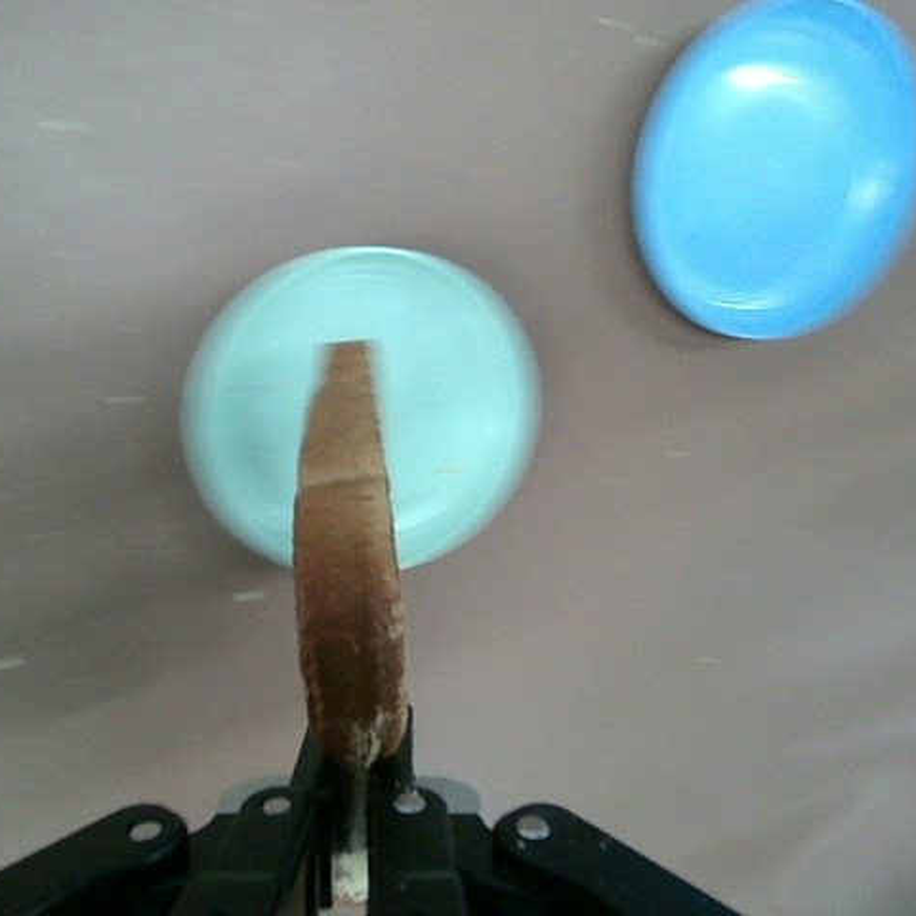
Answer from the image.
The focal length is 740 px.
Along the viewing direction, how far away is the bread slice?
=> 12.5 cm
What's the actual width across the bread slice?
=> 1.8 cm
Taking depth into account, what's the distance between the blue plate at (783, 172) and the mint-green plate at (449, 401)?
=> 26.0 cm
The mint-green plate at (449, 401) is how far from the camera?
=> 46.4 cm
